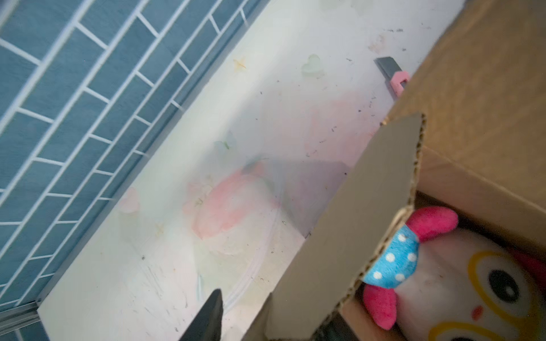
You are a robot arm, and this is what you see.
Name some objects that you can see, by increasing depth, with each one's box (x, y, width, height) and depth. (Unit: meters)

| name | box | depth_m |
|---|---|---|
| pink plush toy | [362, 207, 184, 134] | 0.174 |
| pink utility knife | [375, 57, 35, 40] | 0.284 |

